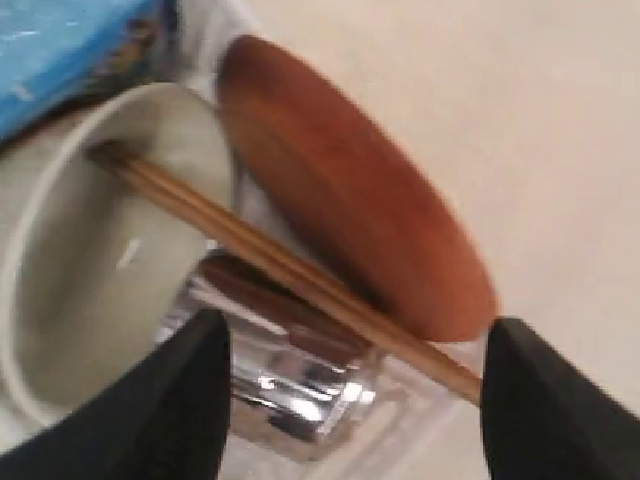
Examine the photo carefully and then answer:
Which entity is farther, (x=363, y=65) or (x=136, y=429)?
(x=363, y=65)

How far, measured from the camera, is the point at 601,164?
0.39 m

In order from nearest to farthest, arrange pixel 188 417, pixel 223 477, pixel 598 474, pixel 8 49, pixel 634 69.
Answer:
pixel 598 474, pixel 188 417, pixel 8 49, pixel 223 477, pixel 634 69

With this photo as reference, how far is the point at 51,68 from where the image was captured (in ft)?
0.73

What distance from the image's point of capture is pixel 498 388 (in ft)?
0.36

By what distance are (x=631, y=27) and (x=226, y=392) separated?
0.37m

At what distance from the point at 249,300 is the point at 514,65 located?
0.657ft

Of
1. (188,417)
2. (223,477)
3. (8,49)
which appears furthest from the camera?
(223,477)

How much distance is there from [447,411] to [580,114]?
17.4 cm

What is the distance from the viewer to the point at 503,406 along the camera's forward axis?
0.355ft

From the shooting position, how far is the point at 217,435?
11.1 centimetres

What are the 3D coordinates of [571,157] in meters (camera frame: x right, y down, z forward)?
(0.137, -0.045, 0.387)

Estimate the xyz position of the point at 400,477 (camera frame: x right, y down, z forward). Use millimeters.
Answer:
(40, 117, 367)

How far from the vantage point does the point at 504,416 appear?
10.7cm

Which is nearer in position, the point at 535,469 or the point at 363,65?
the point at 535,469

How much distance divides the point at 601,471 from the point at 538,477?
0.83 inches

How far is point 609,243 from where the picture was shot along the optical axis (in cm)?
39.3

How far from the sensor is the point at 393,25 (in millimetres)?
361

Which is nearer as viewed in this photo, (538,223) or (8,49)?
(8,49)

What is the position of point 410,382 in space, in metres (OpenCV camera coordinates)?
(0.046, 0.071, 0.367)

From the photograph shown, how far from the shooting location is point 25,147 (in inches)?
9.68

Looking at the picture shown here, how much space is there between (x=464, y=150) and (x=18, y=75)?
0.23m
